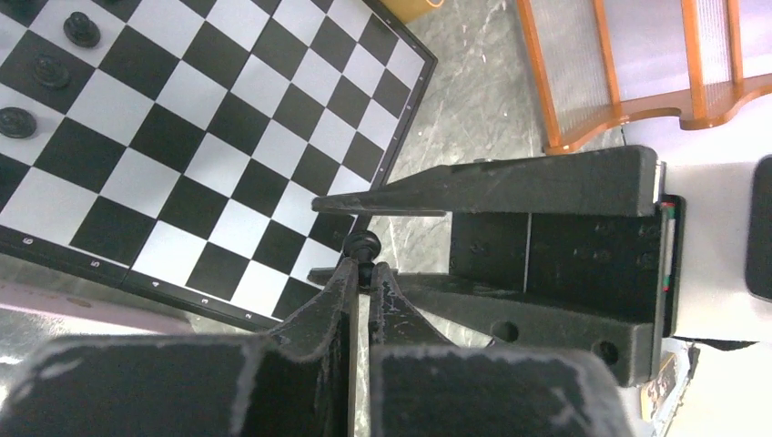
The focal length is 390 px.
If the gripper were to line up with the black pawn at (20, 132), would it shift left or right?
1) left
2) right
1

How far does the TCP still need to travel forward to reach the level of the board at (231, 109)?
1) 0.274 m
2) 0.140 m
2

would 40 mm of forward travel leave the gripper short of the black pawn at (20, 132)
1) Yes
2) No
1

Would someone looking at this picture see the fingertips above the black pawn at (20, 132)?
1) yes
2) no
2

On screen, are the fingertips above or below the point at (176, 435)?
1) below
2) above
2

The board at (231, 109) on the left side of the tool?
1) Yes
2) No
1

